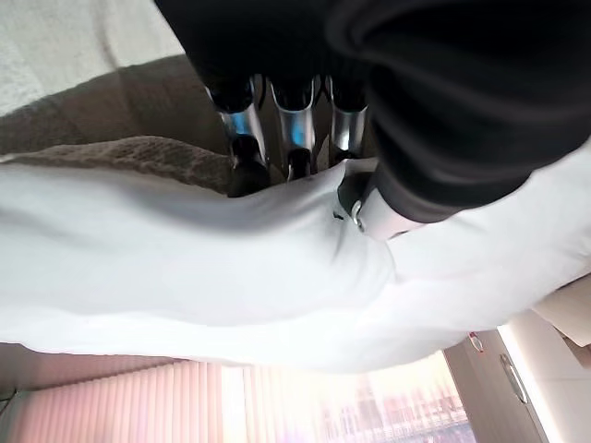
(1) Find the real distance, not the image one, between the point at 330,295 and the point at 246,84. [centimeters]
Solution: roughly 13.0 cm
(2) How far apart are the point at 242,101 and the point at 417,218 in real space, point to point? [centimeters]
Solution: roughly 9.5 cm
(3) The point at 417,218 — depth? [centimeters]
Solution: roughly 11.8 cm
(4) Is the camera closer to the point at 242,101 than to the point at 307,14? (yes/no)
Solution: no
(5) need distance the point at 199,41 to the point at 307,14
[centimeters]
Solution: roughly 4.2 cm
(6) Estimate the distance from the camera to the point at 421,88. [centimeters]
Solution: roughly 6.9 cm
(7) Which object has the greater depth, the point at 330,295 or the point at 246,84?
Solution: the point at 330,295
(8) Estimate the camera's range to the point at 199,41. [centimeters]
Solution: roughly 10.0 cm
